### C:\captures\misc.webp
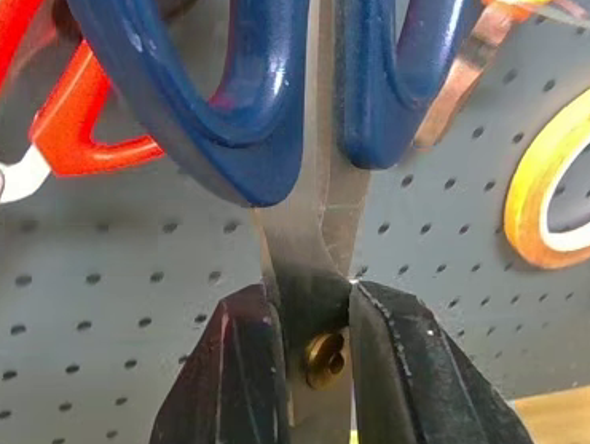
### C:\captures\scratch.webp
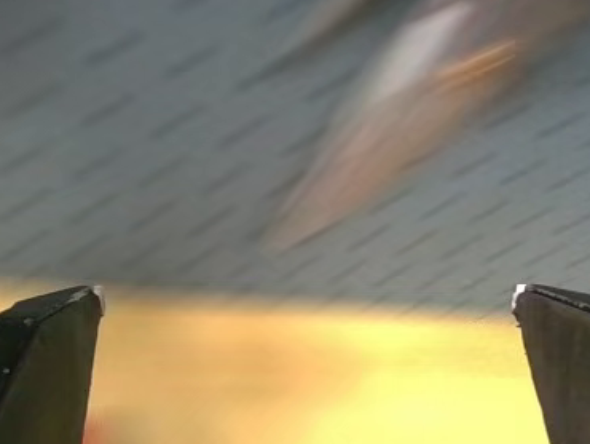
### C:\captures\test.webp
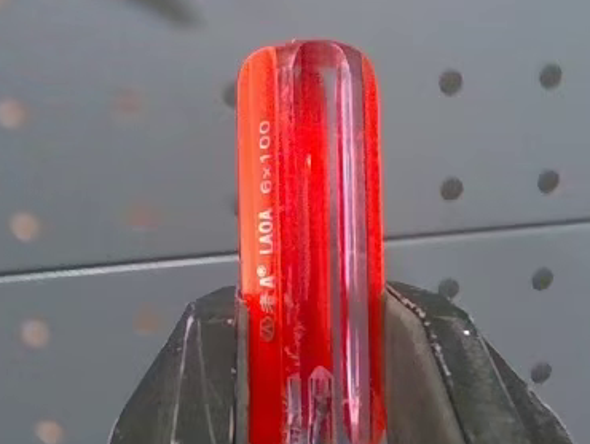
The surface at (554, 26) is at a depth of 183 mm.
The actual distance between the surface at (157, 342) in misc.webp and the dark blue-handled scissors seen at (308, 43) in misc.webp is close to 198 mm.
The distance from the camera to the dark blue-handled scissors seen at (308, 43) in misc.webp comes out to 85 mm.
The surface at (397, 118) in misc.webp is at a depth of 97 mm.
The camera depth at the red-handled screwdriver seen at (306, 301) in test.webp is 97 mm.
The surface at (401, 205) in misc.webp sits 263 mm from the camera.
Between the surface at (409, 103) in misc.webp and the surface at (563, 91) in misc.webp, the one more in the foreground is the surface at (409, 103) in misc.webp.
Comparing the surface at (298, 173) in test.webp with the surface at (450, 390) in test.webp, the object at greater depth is the surface at (298, 173) in test.webp.
